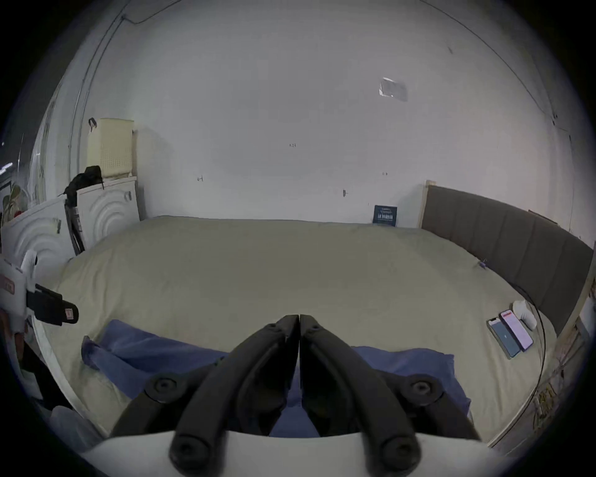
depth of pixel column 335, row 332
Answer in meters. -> Estimated at 0.304m.
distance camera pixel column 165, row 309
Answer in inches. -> 12.1in or so.
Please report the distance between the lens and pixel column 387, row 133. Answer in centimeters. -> 91.9cm, roughly.
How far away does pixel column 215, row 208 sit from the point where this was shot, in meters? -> 1.122m, roughly.
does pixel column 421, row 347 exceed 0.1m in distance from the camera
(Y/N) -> Y
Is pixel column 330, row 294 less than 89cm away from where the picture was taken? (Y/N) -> Y
